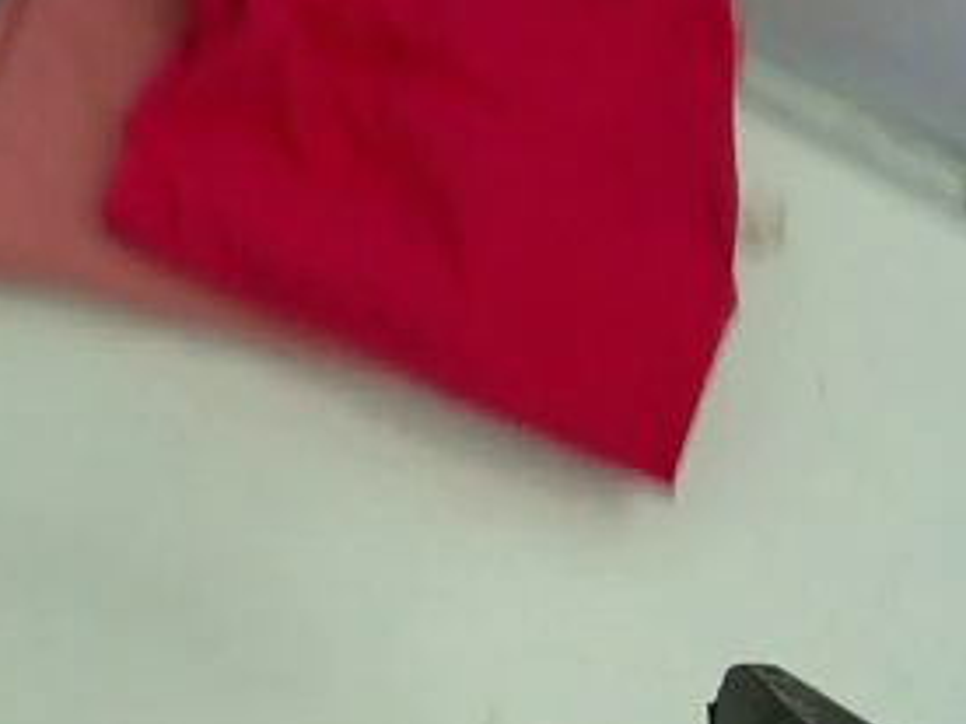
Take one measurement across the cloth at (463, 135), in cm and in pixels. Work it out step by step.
Actual span: about 21.7 cm
Edges: (182, 42), (734, 225)
Span in pixels = sqrt((734 - 182)^2 + (225 - 42)^2) = 582 px
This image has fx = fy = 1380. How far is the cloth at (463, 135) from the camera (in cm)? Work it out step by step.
Distance = focal length * actual span / span in pixels = 1380 * 21.7 / 582 = 51.5 cm
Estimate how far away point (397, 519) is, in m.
0.478
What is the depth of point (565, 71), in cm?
53.0
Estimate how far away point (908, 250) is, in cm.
56.5
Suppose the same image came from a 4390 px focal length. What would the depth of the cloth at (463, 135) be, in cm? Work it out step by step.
Distance = focal length * actual span / span in pixels = 4390 * 21.7 / 582 = 163.7 cm
